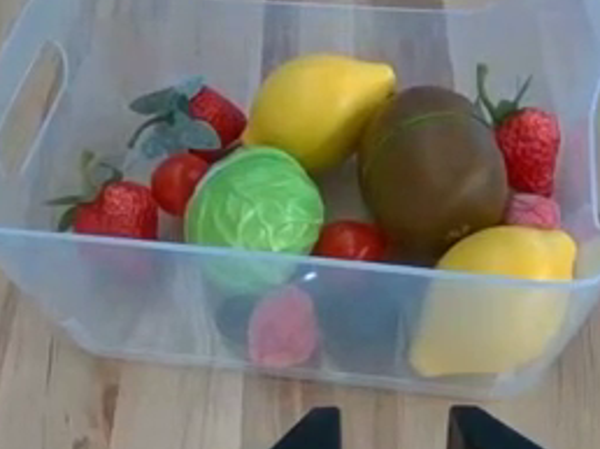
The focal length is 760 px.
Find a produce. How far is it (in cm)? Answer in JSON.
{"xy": [326, 89], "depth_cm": 28.3}
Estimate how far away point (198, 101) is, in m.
0.302
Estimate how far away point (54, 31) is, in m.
0.276
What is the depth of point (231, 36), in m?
0.316
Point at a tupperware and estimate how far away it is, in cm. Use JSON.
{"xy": [129, 31], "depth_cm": 31.7}
